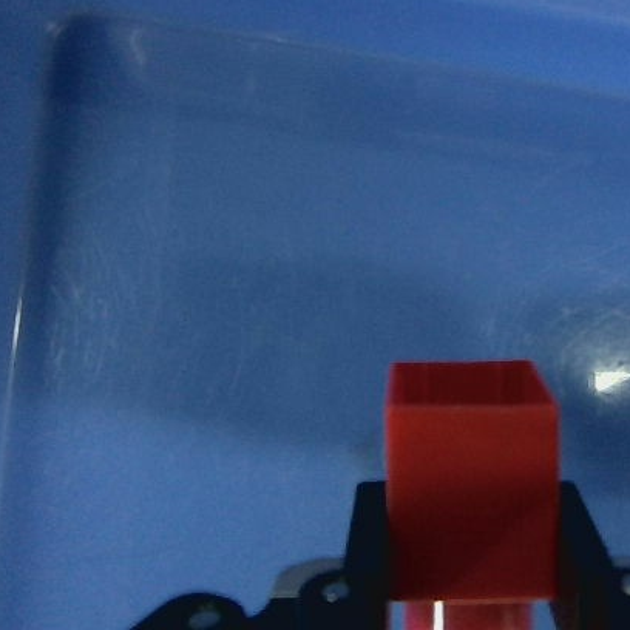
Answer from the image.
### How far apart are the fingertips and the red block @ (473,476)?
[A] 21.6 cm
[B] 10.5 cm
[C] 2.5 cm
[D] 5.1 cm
C

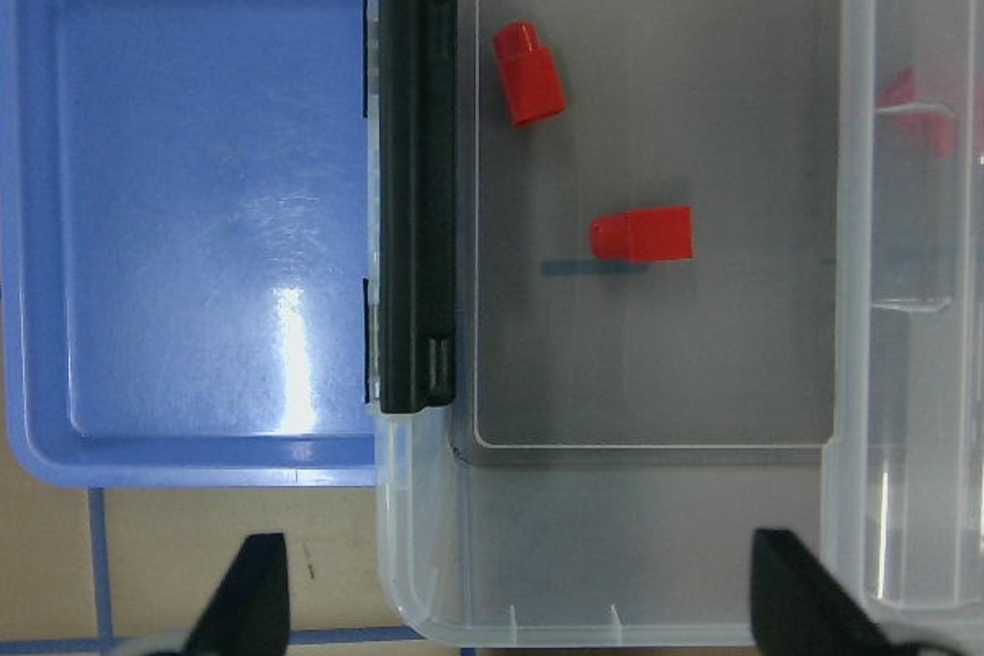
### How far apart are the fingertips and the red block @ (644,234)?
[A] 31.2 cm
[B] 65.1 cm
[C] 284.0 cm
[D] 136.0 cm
A

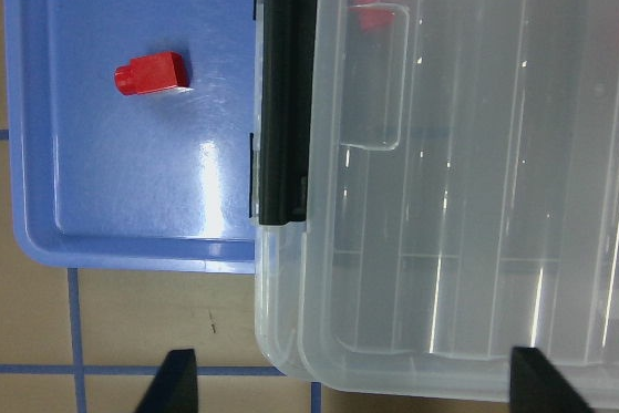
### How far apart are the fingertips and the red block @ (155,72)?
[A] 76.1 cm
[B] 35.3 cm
B

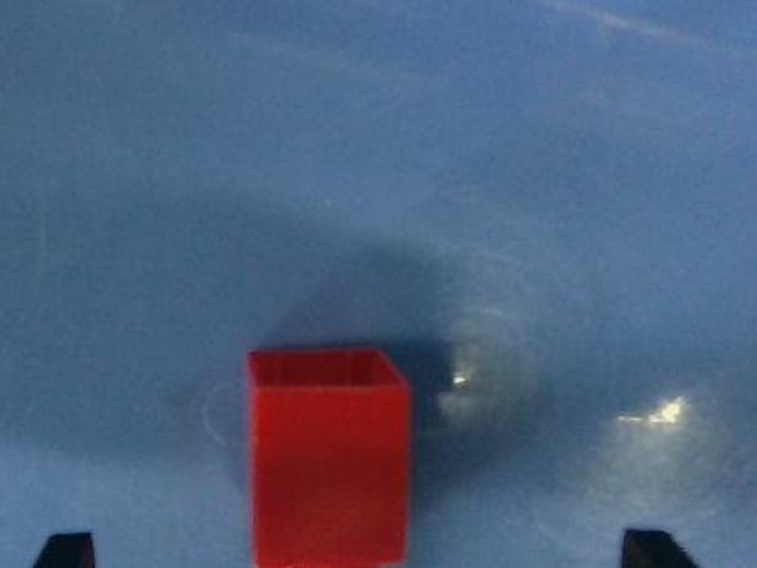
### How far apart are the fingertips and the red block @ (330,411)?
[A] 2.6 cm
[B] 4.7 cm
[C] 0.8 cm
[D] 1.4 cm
A

